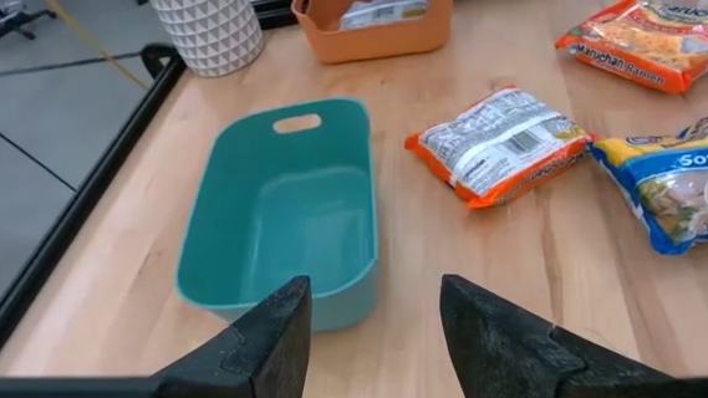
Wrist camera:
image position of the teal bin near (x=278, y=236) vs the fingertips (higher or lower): Higher.
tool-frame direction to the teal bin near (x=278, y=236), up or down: Down.
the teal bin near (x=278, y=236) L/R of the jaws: Left.
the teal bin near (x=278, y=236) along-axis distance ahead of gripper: 26.6 cm.
